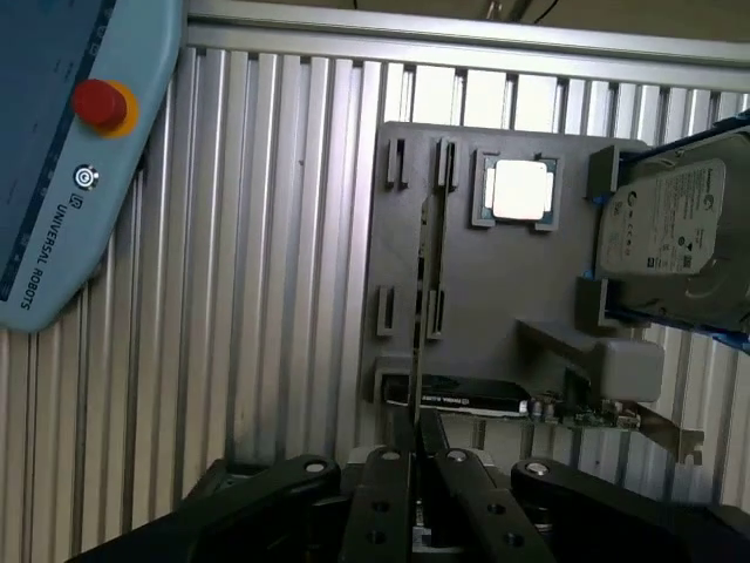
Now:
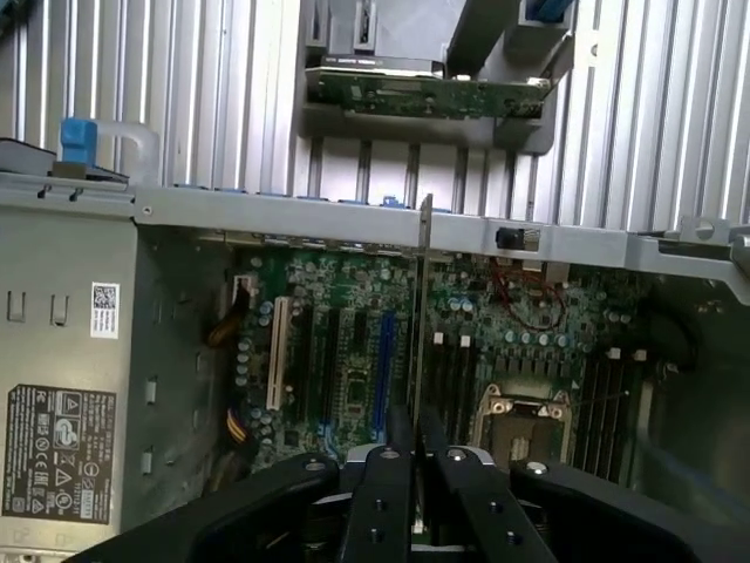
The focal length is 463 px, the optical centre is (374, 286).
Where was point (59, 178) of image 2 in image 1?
out of view
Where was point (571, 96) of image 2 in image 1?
hidden
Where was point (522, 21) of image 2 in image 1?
[601, 322]
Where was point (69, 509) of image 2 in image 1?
out of view
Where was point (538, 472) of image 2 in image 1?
on the gripper
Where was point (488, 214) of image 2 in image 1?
hidden
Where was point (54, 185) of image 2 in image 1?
out of view
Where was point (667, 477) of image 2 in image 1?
out of view
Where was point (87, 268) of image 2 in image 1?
out of view
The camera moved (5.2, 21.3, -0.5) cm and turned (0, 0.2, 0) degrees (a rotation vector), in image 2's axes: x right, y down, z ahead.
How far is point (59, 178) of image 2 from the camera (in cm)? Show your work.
In image 1: out of view, so can't triangulate
Estimated depth: about 20.7 cm
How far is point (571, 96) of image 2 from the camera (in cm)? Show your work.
In image 1: hidden, so can't triangulate
Estimated depth: about 37.1 cm
